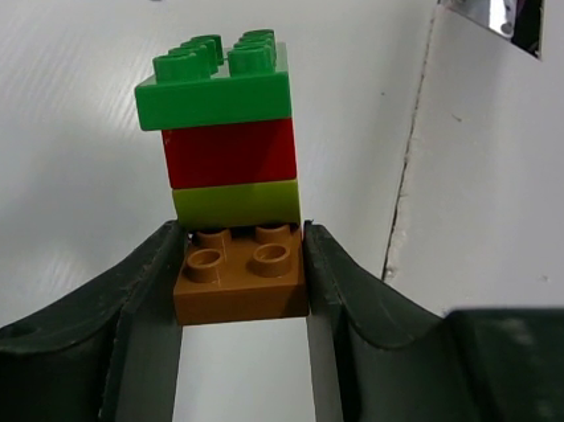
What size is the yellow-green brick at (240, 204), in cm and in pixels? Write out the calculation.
Real size ≈ 3.1 cm
Opposite edges: (176, 209), (297, 201)
Size in pixels = √((297 - 176)² + (209 - 201)²) = 121 px
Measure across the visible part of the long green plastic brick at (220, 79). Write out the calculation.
Real size ≈ 3.1 cm
Opposite edges: (136, 88), (287, 73)
Size in pixels = √((287 - 136)² + (88 - 73)²) = 152 px
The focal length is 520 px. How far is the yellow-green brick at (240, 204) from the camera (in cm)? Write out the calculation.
Distance = focal length · real size / size in pixels = 520 · 3.1 / 121 = 13.3 cm
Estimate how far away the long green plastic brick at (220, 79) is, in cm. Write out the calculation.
Distance = focal length · real size / size in pixels = 520 · 3.1 / 152 = 10.6 cm
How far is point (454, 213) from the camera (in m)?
0.440
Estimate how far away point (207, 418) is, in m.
0.325
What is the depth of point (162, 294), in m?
0.109
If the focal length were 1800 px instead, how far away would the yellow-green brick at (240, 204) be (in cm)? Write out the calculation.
Distance = focal length · real size / size in pixels = 1800 · 3.1 / 121 = 46.1 cm
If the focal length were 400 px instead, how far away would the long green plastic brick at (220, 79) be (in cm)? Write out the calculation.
Distance = focal length · real size / size in pixels = 400 · 3.1 / 152 = 8.2 cm
